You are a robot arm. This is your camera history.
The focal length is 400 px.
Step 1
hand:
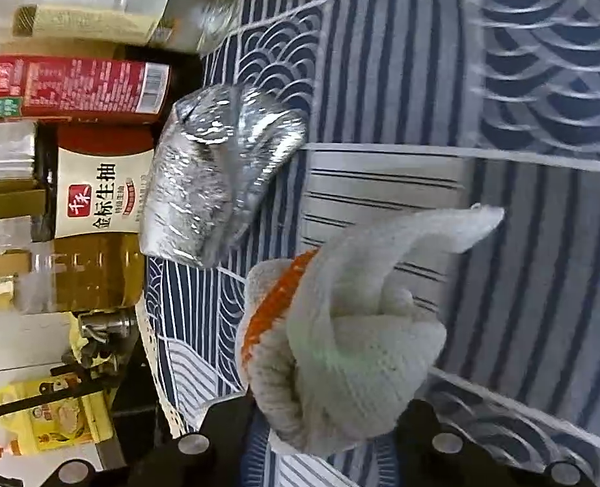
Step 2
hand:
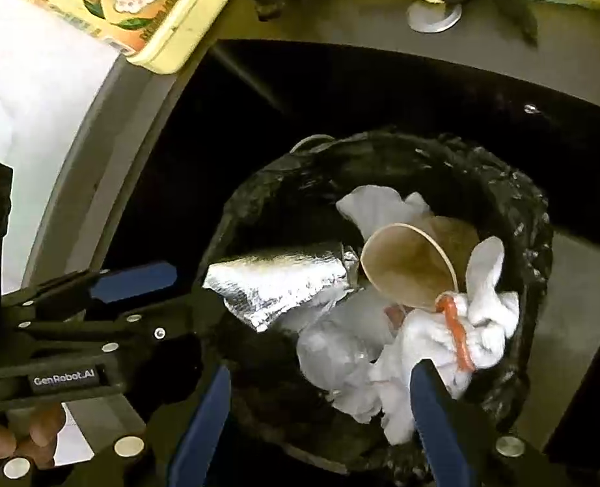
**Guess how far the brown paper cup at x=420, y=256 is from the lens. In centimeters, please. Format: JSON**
{"result_cm": 27.7}

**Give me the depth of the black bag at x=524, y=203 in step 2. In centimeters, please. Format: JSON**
{"result_cm": 21.0}

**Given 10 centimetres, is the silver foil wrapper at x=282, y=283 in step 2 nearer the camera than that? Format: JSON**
{"result": false}

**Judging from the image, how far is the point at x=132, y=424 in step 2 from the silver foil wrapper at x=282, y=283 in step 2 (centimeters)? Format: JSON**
{"result_cm": 16.4}

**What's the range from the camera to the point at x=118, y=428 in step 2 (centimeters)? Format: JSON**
{"result_cm": 28.0}

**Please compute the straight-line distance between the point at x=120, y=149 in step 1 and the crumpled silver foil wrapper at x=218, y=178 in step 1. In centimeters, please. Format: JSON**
{"result_cm": 15.7}

